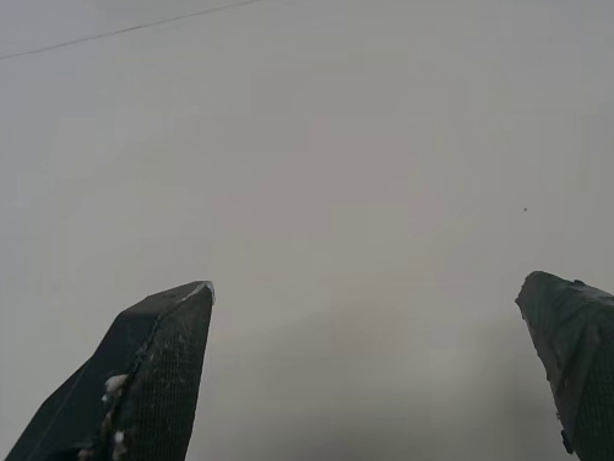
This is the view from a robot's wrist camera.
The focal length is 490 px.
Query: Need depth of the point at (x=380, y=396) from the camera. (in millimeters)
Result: 112 millimeters
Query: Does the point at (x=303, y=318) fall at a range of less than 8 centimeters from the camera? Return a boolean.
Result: false
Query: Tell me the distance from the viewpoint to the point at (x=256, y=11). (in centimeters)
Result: 24.9 centimeters
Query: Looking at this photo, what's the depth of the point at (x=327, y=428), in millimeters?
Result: 107 millimeters
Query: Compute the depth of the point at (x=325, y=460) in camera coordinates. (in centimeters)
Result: 10.3 centimeters
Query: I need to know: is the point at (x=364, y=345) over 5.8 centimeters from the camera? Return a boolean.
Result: true
